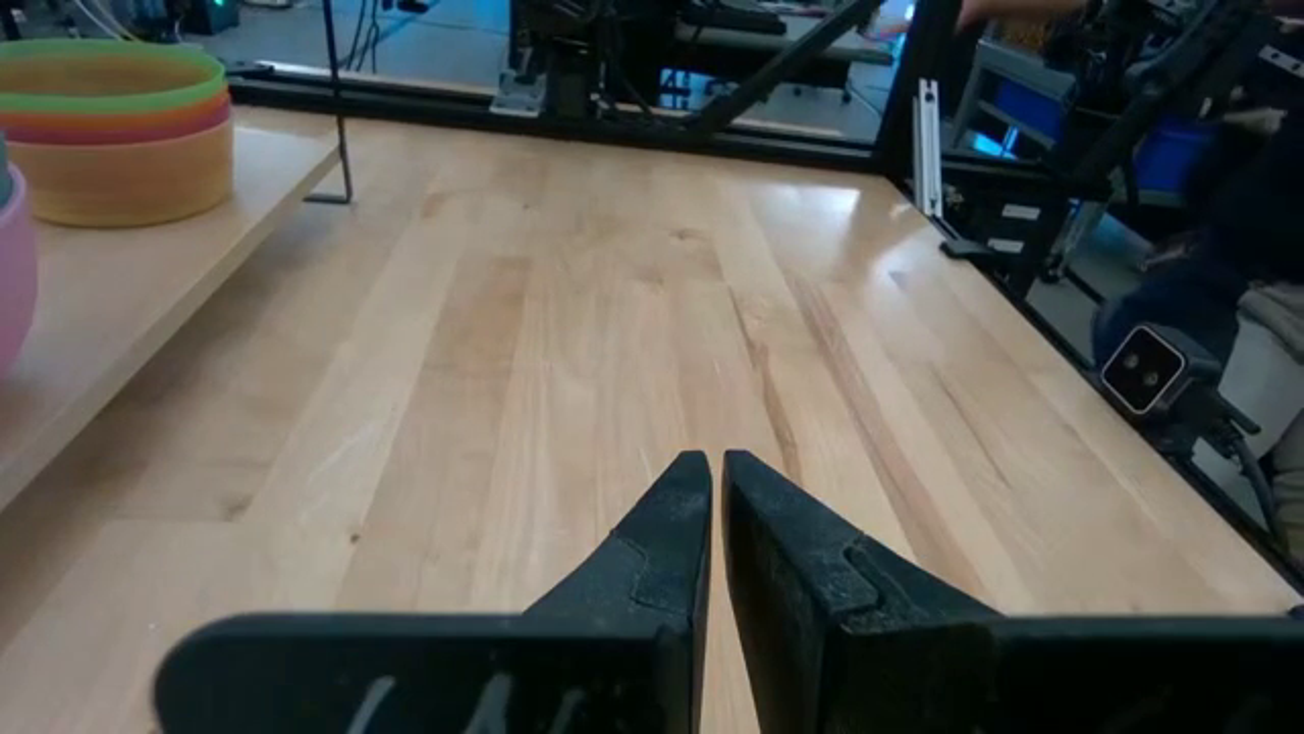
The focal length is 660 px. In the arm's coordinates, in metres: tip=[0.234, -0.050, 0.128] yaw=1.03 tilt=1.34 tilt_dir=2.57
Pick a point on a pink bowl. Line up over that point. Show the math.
Pink bowl: at (15, 221)
Going straight down, the gripper lands: below the picture
Error right in the picture ~ -0.213 m
Error up in the picture ~ 0.118 m
Picture right, in the arm's axes = (cos(yaw), sin(yaw)) = (cos(1.03), sin(1.03)) = (0.515, 0.857)
Picture up, in the arm's axes = (-sin(yaw), cos(yaw)) = (-0.857, 0.515)
Move = error right * picture right + error up * picture up = -0.213 * (0.515, 0.857) + 0.118 * (-0.857, 0.515) = (-0.211, -0.122) m
Target = tip + move = (0.234, -0.050) + (-0.211, -0.122) = (0.023, -0.172) m
Length of the move = sqrt((-0.211)**2 + (-0.122)**2) = 0.244 m
Lined up to begin with (within 0.02 m)? 0.244 >= 0.02, so no
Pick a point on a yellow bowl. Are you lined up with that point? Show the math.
Yellow bowl: at (137, 184)
Going straight down, the gripper lands: below the picture
Error right in the picture ~ -0.264 m
Error up in the picture ~ 0.240 m
Picture right, in the arm's axes = (cos(yaw), sin(yaw)) = (cos(1.03), sin(1.03)) = (0.515, 0.857)
Picture up, in the arm's axes = (-sin(yaw), cos(yaw)) = (-0.857, 0.515)
Move = error right * picture right + error up * picture up = -0.264 * (0.515, 0.857) + 0.240 * (-0.857, 0.515) = (-0.342, -0.103) m
Target = tip + move = (0.234, -0.050) + (-0.342, -0.103) = (-0.108, -0.153) m
Length of the move = sqrt((-0.342)**2 + (-0.103)**2) = 0.357 m
Lined up (within 0.02 m)? 0.357 >= 0.02, so no
